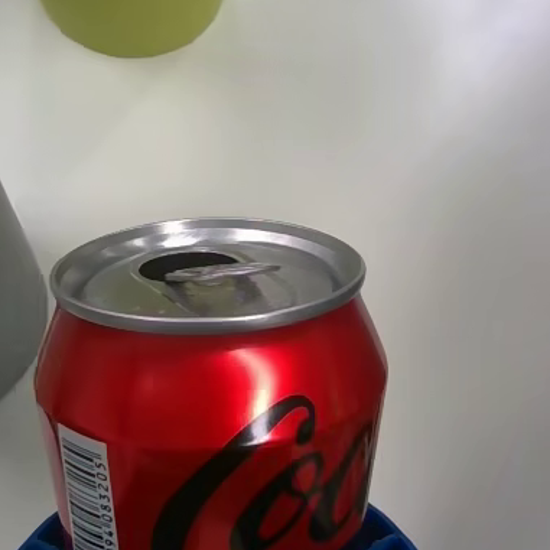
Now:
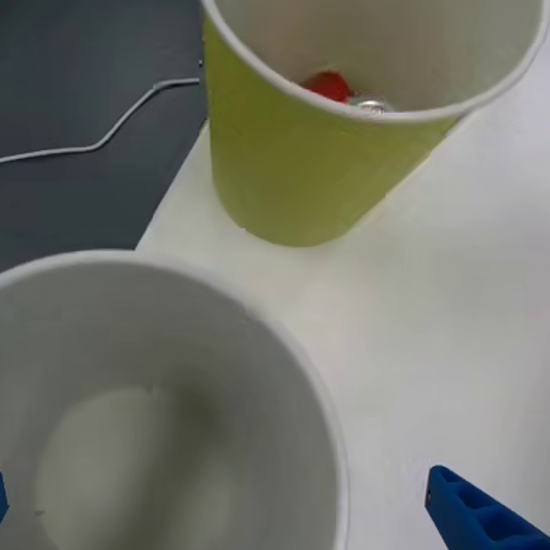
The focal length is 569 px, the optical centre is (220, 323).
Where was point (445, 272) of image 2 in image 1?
[301, 93]
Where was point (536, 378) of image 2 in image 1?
[399, 209]
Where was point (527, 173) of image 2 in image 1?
out of view
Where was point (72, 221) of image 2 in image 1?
out of view
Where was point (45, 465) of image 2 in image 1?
out of view
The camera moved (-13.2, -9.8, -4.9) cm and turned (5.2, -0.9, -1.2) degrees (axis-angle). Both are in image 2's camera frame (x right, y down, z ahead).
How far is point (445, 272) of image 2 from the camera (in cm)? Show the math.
Match in image 1: (301, 93)
Lens distortion: small
Corrected for the turn = (301, 93) rotated by (-5.2, 0.9, 1.2) degrees = (312, 152)
Parallax in x = 312 - 445 = -133 px
Pixels from centre = 312 - 220 = 92 px
Depth = (focal length * move right - pixels from centre * move ahead) / parallax = (569 * (-13.2) - 92 * (-4.9)) / (-133) = (-7510.8 - (-450.8)) / (-133) = -7060 / (-133) = 53.1 cm
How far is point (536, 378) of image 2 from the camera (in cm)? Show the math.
Match in image 1: (399, 209)
Lens distortion: small
Corrected for the turn = (399, 209) rotated by (-5.2, 0.9, 1.2) degrees = (408, 265)
Parallax in x = 408 - 536 = -128 px
Pixels from centre = 408 - 220 = 188 px
Depth = (focal length * move right - pixels from centre * move ahead) / parallax = (569 * (-13.2) - 188 * (-4.9)) / (-128) = (-7510.8 - (-921.2)) / (-128) = -6589.6 / (-128) = 51.5 cm
